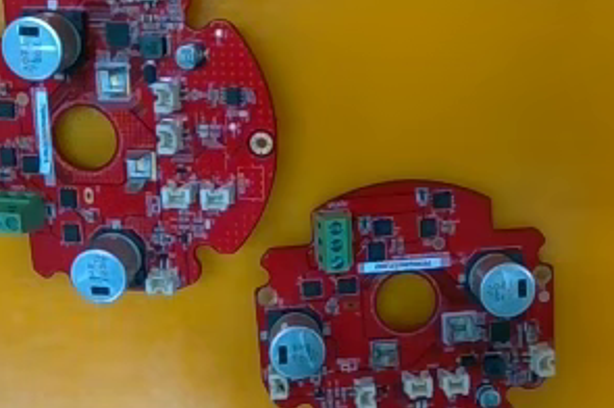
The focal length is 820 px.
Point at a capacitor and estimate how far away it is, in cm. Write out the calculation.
Location: (34, 48)
Edge pixels: (3, 46), (80, 46)
Span in the image = 80 − 3 = 77 px
Real span ≈ 1.9 cm
Depth = focal length × real span / span in the image = 820 × 1.9 / 77 = 20.2 cm
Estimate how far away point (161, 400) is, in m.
0.27
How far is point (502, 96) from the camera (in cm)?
23.6
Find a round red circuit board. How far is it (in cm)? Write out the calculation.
Location: (492, 311)
Edge pixels: (259, 323), (552, 323)
Span in the image = 552 − 259 = 293 px
Real span ≈ 9.1 cm
Depth = focal length × real span / span in the image = 820 × 9.1 / 293 = 25.5 cm
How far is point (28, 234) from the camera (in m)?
0.24
